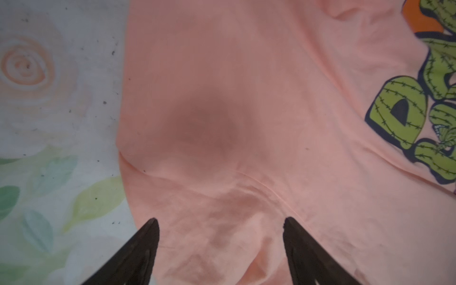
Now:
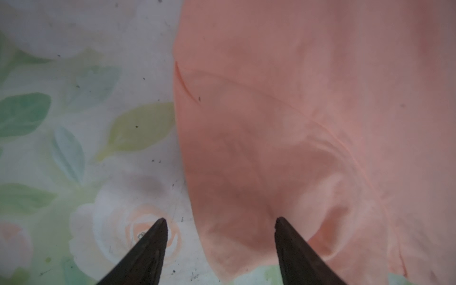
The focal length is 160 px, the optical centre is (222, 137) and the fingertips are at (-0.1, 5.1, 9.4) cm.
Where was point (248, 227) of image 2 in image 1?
[194, 268]
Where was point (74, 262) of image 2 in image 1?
out of view
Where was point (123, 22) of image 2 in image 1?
[76, 122]
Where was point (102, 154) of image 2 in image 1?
[68, 225]
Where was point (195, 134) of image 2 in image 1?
[145, 197]
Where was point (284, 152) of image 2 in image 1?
[219, 200]
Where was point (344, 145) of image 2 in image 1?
[267, 186]
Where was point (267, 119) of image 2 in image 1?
[201, 178]
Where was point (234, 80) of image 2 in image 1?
[170, 154]
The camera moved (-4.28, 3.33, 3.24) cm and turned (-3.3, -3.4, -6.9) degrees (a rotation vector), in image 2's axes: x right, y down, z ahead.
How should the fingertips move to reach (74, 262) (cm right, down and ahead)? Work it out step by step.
Match in image 1: out of view, so can't triangulate
Estimated depth ≈ 11.9 cm
Right of the camera ≈ -10.9 cm
Down from the camera ≈ 8.7 cm
Offset = (right, down, depth) − fingertips = (-10.9, 8.7, 11.9) − (-0.1, 5.1, 9.4) = (-10.8, 3.6, 2.5) cm
Between the fingers? no
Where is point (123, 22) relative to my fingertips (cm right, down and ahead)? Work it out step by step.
Match in image 1: (76, 122)
Lens distortion: small, but non-square pixels can throw off triangulation
Estimated depth ≈ 9.4 cm
Right of the camera ≈ -5.8 cm
Down from the camera ≈ -6.3 cm
Offset = (right, down, depth) − fingertips = (-5.8, -6.3, 9.4) − (-0.1, 5.1, 9.4) = (-5.7, -11.4, 0.0) cm
Between the fingers? no
